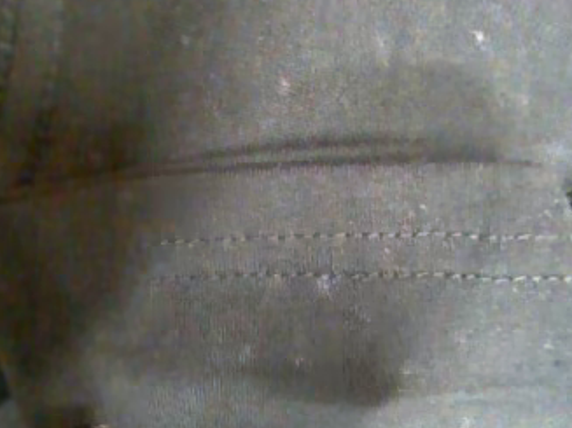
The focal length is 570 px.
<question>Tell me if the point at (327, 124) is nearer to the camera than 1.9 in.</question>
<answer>No</answer>
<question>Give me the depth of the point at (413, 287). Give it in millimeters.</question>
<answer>105 mm</answer>
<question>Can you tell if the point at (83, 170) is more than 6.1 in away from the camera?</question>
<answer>No</answer>
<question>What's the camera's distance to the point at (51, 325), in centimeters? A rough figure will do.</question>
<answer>10 cm</answer>
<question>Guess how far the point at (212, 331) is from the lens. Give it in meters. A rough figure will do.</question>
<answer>0.10 m</answer>
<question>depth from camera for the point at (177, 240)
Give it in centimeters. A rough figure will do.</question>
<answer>10 cm</answer>
